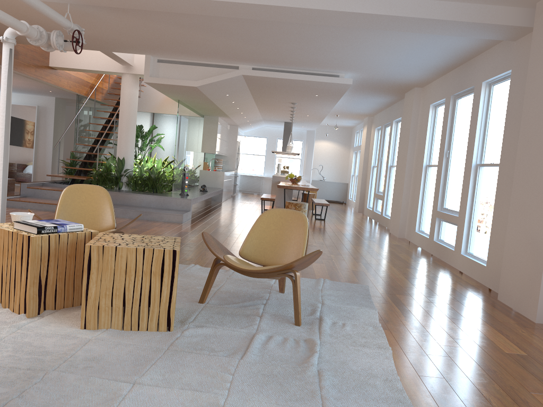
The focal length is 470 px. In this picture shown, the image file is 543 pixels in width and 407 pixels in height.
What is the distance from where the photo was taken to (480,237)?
18.2 feet

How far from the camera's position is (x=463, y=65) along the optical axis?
21.0ft

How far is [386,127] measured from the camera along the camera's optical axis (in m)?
11.4

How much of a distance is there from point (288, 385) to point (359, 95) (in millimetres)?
8257

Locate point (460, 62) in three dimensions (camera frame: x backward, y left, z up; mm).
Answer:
(-6339, -2541, 1905)

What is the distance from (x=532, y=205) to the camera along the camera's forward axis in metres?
4.09

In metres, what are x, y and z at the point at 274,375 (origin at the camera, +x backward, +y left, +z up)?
(-2.43, -0.02, -0.89)

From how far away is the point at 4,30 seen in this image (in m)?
6.91

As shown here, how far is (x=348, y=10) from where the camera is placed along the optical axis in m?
4.52

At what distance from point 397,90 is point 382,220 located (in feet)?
10.1

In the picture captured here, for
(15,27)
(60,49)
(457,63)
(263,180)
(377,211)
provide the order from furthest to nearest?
1. (263,180)
2. (377,211)
3. (457,63)
4. (60,49)
5. (15,27)

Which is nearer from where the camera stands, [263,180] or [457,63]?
[457,63]

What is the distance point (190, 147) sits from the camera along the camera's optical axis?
1119cm

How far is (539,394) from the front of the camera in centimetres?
251

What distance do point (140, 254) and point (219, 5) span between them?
2950 millimetres

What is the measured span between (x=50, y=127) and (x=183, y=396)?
11.8m

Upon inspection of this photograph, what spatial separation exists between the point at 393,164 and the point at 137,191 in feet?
18.2

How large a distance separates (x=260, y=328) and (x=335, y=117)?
38.1 ft

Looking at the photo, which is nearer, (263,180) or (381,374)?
(381,374)

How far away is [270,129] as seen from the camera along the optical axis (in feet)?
57.7

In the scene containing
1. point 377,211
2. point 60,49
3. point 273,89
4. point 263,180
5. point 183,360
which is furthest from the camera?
point 263,180

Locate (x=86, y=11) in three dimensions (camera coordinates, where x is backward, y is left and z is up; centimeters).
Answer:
(-558, 219, 228)

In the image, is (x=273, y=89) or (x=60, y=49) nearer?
(x=60, y=49)
